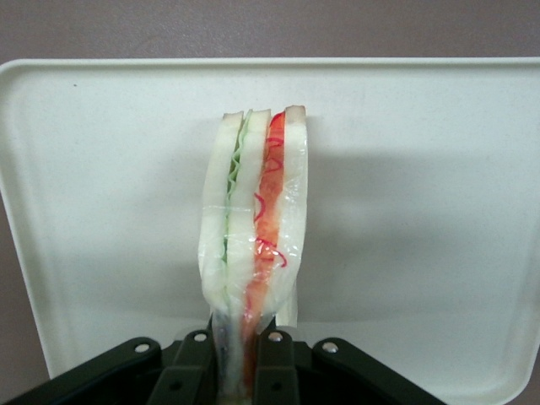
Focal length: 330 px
In this image, the depth of the spot at pixel (512, 202) is roughly 22.5 centimeters.
The sandwich seen at (254, 228) appears at a camera distance of 13.4 centimeters.
Measured point to point, the spot at pixel (24, 297) and the spot at pixel (62, 179) are 10.3 centimeters apart.
Measured from the camera, the spot at pixel (24, 297) sits behind the spot at pixel (211, 19) by 5.5 centimeters.
The range from the camera to the spot at pixel (118, 243) is 23.2 centimeters.
